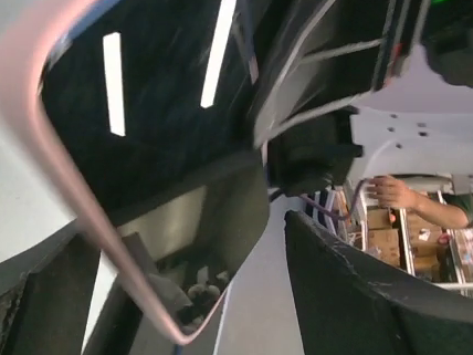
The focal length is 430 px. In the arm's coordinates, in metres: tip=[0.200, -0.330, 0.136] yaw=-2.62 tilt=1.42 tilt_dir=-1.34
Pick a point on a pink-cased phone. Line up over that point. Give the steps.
Pink-cased phone: at (27, 43)
Spot straight below the gripper: (190, 217)
Gap right in the picture: about -0.083 m
Gap up in the picture: about 0.013 m
Picture right, in the arm's axes = (cos(yaw), sin(yaw)) = (cos(-2.62), sin(-2.62)) = (-0.867, -0.498)
Picture up, in the arm's axes = (-sin(yaw), cos(yaw)) = (0.498, -0.867)
Move = gap right * picture right + gap up * picture up = -0.083 * (-0.867, -0.498) + 0.013 * (0.498, -0.867) = (0.078, 0.030) m
Goal = tip + move = (0.200, -0.330) + (0.078, 0.030) = (0.278, -0.300) m
Length of the move = sqrt(0.078^2 + 0.030^2) = 0.084 m
Lined up before the move (within 0.02 m)? 0.084 >= 0.02, so no
